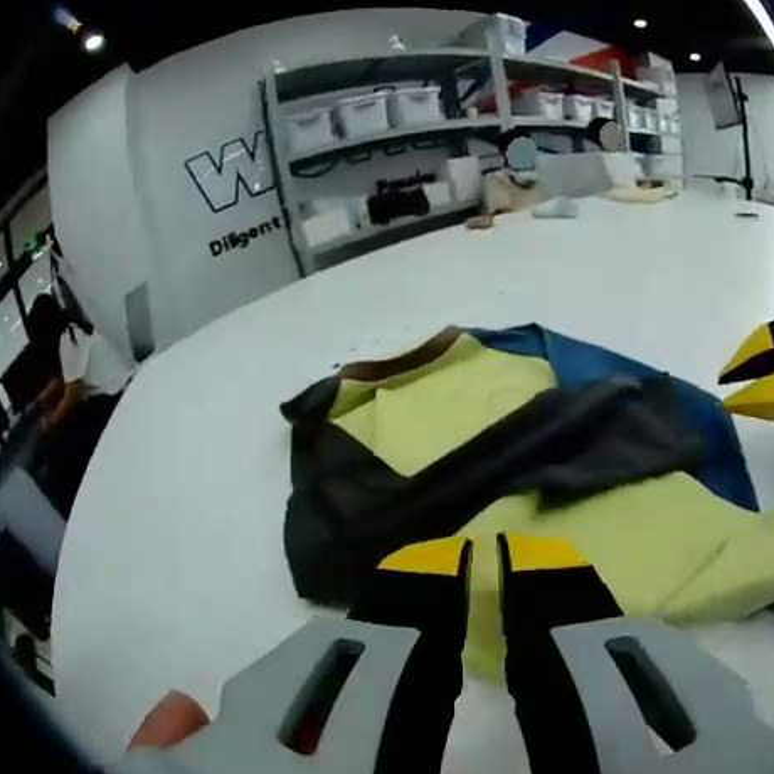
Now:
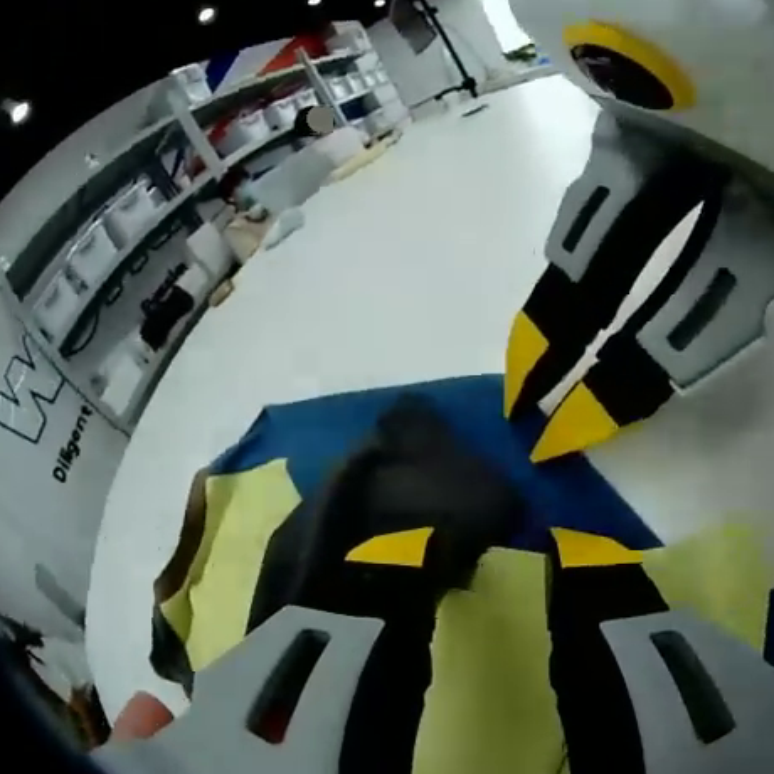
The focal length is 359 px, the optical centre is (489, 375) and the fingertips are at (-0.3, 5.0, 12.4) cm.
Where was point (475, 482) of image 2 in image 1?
[685, 435]
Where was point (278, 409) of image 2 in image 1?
[547, 330]
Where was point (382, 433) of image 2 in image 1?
[641, 385]
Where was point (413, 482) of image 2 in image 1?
[650, 417]
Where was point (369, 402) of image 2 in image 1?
[626, 363]
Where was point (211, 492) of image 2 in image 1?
[459, 343]
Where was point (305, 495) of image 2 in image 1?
[563, 389]
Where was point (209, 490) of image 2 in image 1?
[458, 341]
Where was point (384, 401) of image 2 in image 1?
[640, 368]
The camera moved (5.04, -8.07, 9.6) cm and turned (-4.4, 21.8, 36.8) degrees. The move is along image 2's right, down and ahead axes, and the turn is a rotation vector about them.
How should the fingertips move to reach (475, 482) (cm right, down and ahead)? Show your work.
Same point in image 1: (685, 435)
Lens distortion: too large to triangulate
Estimated depth ≈ 14.5 cm
Right of the camera = (x − centre x) × depth / focal length = (475 − 489) × 14.5 / 359 = -0.6 cm
Down from the camera = (y − centre y) × depth / focal length = (482 − 375) × 14.5 / 359 = 4.3 cm
From the fingertips = (right, down, depth) − fingertips = (-0.6, 4.3, 14.5) − (-0.3, 5.0, 12.4) = (-0.3, -0.7, 2.1) cm
Between the fingers? no
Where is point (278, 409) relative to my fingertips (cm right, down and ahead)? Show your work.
Same point in image 1: (547, 330)
Lens distortion: too large to triangulate
Estimated depth ≈ 23.8 cm
Right of the camera ≈ -16.0 cm
Down from the camera ≈ 2.6 cm
From the fingertips = (right, down, depth) − fingertips = (-16.0, 2.6, 23.8) − (-0.3, 5.0, 12.4) = (-15.7, -2.4, 11.4) cm
Between the fingers? no
